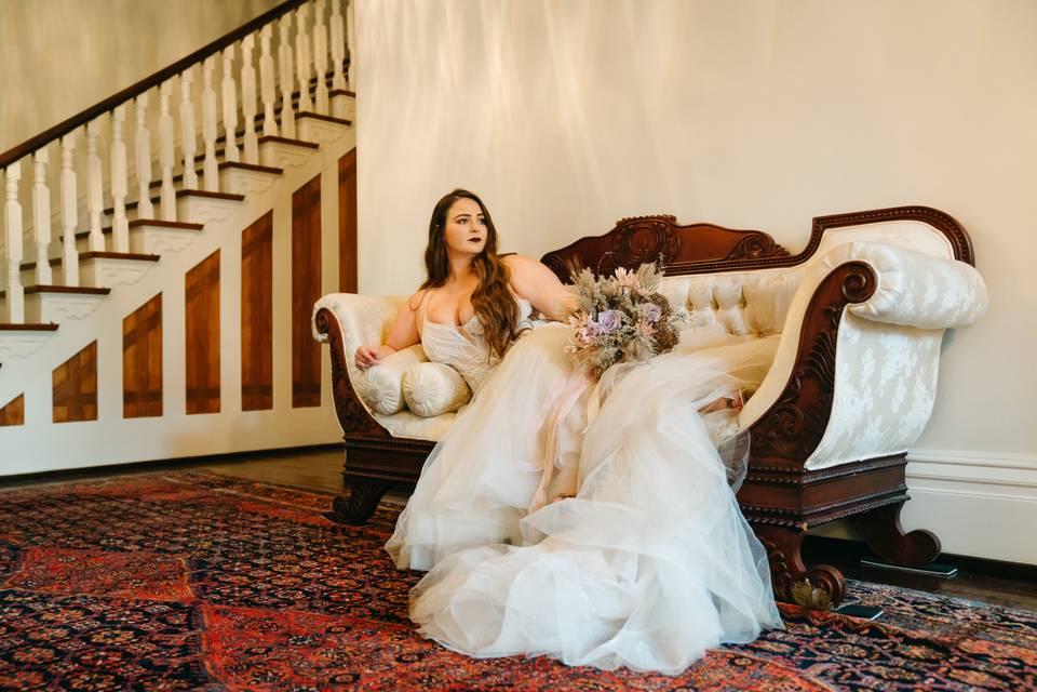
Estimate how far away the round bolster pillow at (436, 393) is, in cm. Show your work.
Opposite edges: (401, 390), (470, 390)
Physical size ≈ 23.7 cm
Apparent size = 470 - 401 = 69 px
Focal length ≈ 840 px
Depth = focal length · physical size / apparent size = 840 · 23.7 / 69 = 288.5 cm
